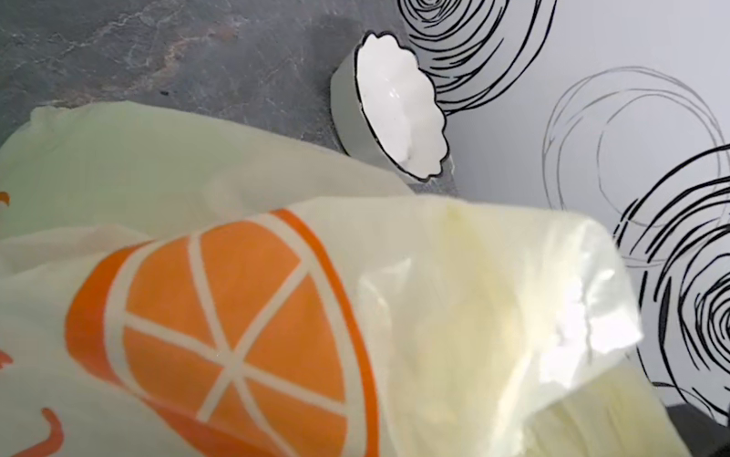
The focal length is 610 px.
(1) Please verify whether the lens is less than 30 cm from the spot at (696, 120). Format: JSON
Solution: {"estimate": false}
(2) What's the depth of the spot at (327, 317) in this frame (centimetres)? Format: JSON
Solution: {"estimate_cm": 9.8}
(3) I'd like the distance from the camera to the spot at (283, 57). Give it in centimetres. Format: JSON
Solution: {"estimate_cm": 51.9}
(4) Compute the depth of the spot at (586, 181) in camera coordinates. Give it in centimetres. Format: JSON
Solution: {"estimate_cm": 66.0}
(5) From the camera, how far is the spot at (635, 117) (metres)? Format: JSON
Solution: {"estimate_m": 0.621}
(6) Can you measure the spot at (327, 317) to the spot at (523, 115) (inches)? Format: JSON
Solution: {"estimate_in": 25.2}
